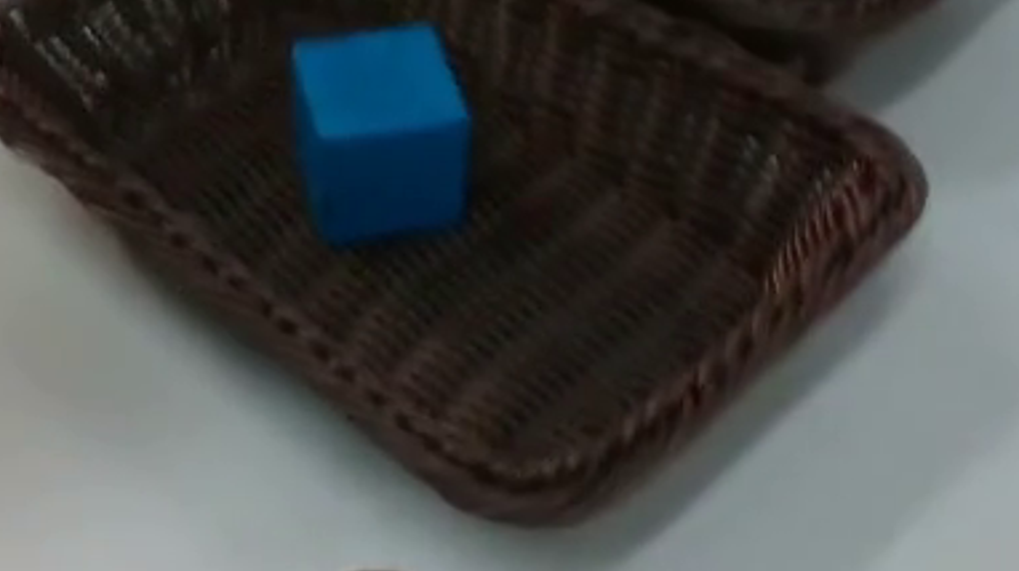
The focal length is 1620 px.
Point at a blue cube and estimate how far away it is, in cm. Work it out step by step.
Pixel: (380, 129)
Opposite edges: (371, 31), (395, 235)
Span in pixels = sqrt((395 - 371)^2 + (235 - 31)^2) = 205 px
Real span ≈ 6.9 cm
Distance from the camera = focal length * real span / span in pixels = 1620 * 6.9 / 205 = 54.5 cm
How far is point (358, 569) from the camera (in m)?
0.47
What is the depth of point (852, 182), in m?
0.50
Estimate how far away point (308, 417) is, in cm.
51.3
